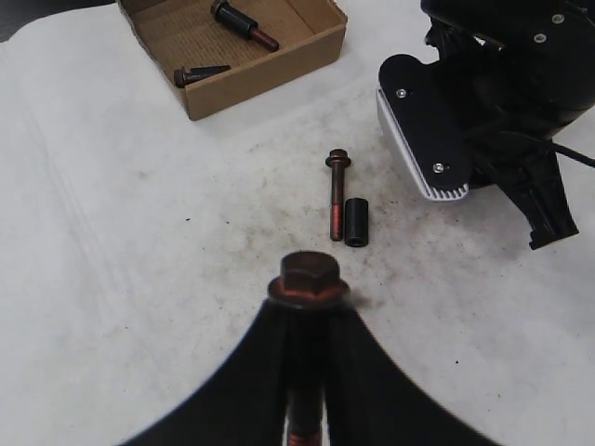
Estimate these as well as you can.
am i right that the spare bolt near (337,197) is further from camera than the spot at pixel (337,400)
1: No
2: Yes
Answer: 2
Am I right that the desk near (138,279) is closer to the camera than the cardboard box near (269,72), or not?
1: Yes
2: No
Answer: 1
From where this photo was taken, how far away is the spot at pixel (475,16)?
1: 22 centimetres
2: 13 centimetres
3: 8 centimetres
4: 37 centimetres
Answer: 1
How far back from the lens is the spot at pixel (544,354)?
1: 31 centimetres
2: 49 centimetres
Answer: 1
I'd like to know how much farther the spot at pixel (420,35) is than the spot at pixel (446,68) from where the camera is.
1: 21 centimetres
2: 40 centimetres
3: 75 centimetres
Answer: 1
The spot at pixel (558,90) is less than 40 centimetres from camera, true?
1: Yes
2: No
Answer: 1
